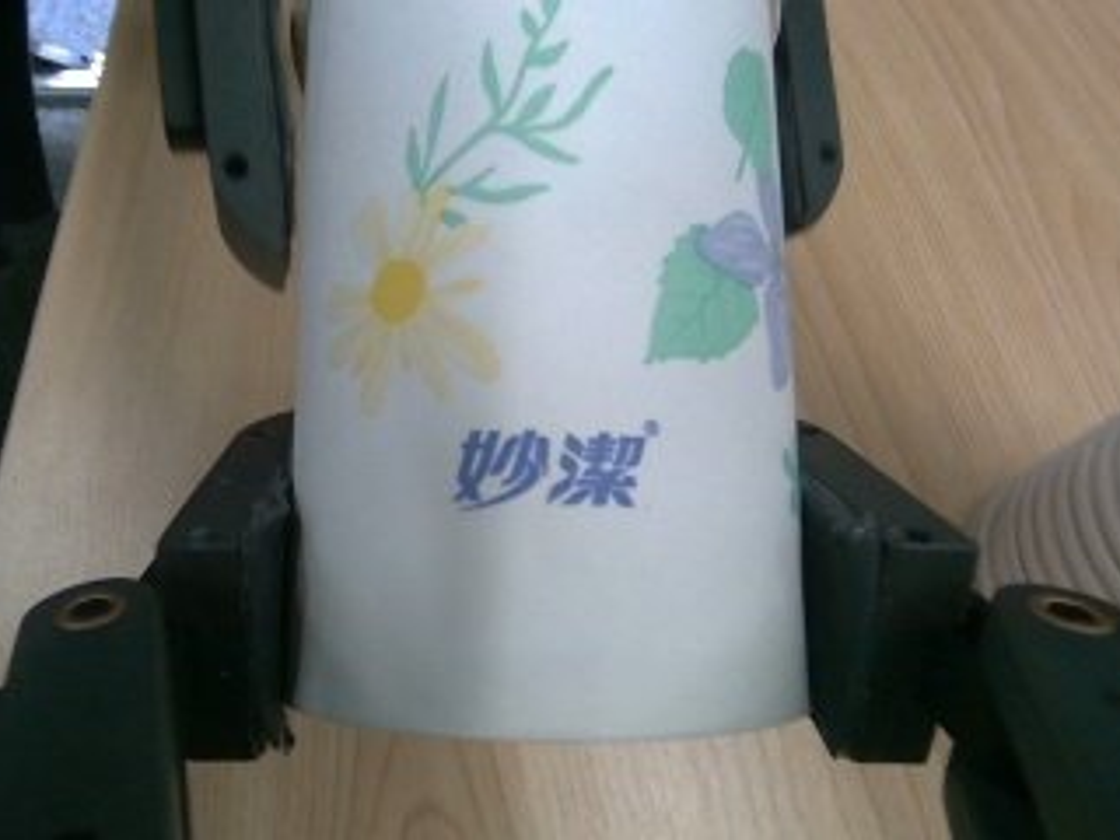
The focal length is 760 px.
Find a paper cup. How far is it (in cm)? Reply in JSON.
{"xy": [540, 351], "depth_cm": 6.7}
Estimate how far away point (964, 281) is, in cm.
23.5
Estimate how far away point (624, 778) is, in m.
0.157
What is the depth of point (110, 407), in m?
0.195
